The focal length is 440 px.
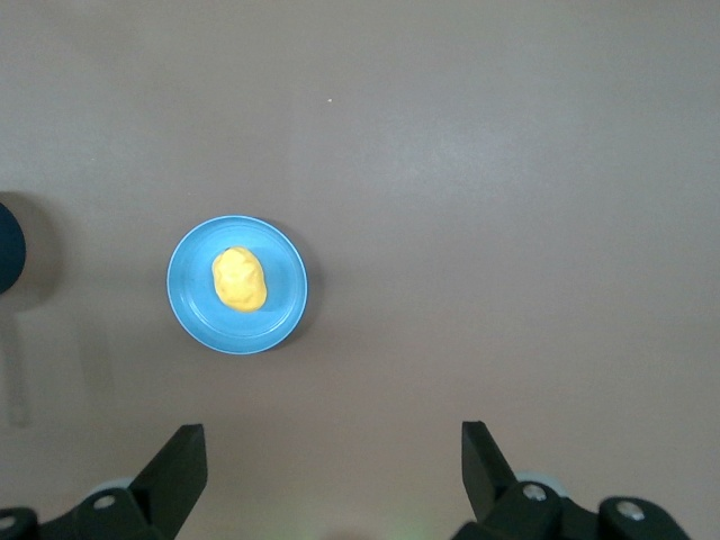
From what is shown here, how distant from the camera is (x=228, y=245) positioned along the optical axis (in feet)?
2.01

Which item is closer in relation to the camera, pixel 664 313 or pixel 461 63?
pixel 461 63

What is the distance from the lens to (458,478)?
66.7cm

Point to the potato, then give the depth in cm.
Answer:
(239, 278), 57.3 cm

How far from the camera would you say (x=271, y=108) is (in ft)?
1.95

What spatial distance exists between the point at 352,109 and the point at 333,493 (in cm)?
57.3

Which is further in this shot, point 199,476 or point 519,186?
point 519,186

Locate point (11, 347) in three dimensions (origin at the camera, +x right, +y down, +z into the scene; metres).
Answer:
(-0.527, 0.113, 0.648)

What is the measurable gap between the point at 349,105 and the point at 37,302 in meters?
0.54

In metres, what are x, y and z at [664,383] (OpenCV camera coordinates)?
(0.448, 0.165, 0.640)

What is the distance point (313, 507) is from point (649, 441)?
0.53 m

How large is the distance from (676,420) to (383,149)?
23.40 inches

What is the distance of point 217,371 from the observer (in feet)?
2.13

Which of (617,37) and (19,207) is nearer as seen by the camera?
(617,37)

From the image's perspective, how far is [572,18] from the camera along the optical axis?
22.49 inches

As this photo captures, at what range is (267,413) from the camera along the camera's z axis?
2.153ft

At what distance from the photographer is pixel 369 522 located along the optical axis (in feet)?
2.23

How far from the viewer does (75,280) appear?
63.2 cm
